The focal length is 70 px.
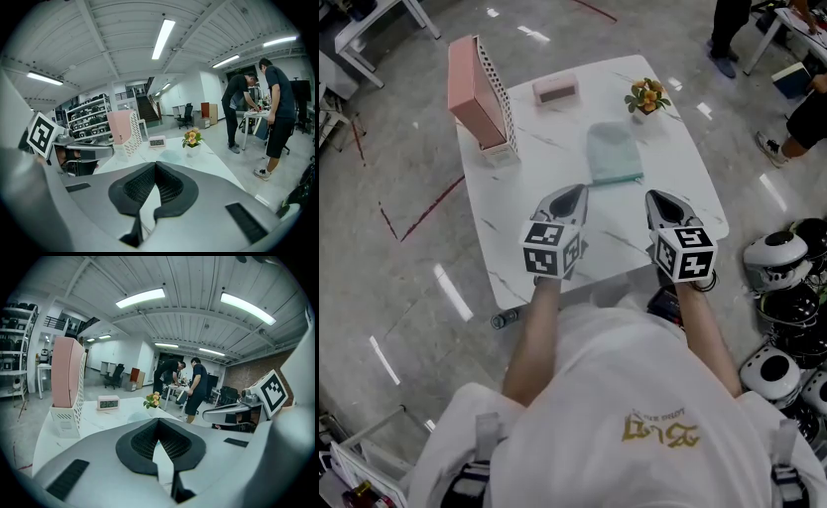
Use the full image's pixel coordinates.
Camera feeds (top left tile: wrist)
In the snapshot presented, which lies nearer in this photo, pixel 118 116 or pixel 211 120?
pixel 118 116

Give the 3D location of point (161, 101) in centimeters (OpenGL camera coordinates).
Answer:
(38.5, 175.0, -552.7)

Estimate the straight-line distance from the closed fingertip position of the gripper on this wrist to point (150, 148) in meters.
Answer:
0.48

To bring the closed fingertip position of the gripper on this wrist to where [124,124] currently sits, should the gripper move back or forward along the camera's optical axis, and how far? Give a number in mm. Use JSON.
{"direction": "forward", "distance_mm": 348}

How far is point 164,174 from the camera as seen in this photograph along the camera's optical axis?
8.2 centimetres

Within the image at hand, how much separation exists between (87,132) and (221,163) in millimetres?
3657

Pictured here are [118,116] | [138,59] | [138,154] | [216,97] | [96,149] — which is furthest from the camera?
[216,97]

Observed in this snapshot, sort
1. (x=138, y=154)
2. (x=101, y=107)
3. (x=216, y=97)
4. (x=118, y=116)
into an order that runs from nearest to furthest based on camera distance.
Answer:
(x=118, y=116) < (x=138, y=154) < (x=101, y=107) < (x=216, y=97)

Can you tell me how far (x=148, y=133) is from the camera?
3.30 metres

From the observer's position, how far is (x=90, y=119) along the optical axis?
7.411ft

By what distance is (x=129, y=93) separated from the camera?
163.11 inches

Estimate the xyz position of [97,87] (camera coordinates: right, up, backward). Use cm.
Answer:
(-266.4, 166.8, -260.0)

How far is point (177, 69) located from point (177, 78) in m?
0.74

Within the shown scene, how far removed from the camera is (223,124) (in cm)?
241.6

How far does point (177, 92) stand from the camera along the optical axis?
414.6 centimetres

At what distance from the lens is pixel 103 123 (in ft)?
8.45

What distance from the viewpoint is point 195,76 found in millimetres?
2725

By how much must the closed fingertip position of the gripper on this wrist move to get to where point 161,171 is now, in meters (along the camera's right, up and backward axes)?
(0.013, -0.009, 0.017)

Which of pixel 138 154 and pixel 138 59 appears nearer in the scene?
pixel 138 154

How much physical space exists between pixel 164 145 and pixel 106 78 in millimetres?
3615

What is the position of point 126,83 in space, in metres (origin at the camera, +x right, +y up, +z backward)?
(-1.739, 2.393, -3.837)

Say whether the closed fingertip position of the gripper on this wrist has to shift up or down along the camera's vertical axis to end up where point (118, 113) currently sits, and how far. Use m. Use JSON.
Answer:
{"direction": "up", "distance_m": 0.120}

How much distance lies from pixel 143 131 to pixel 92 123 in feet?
7.00

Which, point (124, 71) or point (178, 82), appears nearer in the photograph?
point (124, 71)

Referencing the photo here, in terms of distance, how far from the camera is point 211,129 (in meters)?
2.34

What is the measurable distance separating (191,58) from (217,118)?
268.3 cm

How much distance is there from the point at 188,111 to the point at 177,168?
11.133 feet
